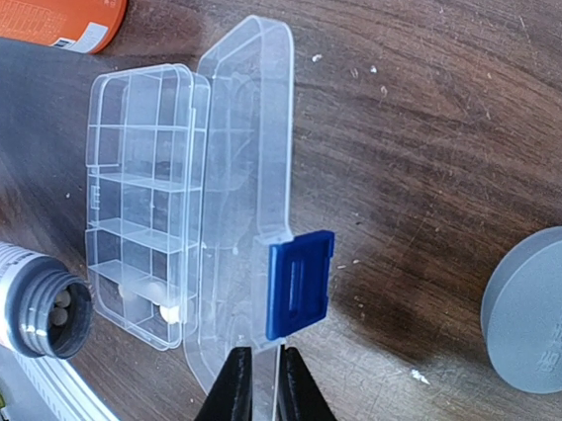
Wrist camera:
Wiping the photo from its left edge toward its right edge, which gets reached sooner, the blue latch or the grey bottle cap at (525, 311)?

the blue latch

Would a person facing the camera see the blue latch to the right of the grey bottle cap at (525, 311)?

yes

